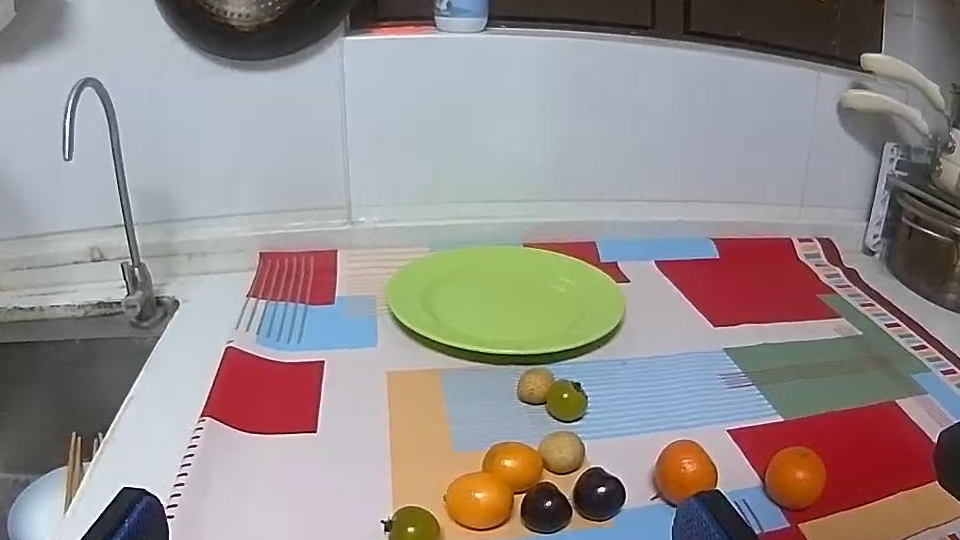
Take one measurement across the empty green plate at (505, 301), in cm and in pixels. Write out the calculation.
Actual span ≈ 21.8 cm
Edge pixels: (384, 299), (625, 308)
Apparent span = √((625 − 384)² + (308 − 299)²) = 241 px
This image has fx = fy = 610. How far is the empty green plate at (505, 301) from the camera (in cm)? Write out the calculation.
Distance from the camera = focal length × actual span ÷ apparent span = 610 × 21.8 ÷ 241 = 55.2 cm
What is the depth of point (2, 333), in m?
0.58
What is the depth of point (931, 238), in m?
0.55
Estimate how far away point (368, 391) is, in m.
0.45
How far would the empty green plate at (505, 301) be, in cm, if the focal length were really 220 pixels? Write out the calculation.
Distance from the camera = focal length × actual span ÷ apparent span = 220 × 21.8 ÷ 241 = 19.9 cm
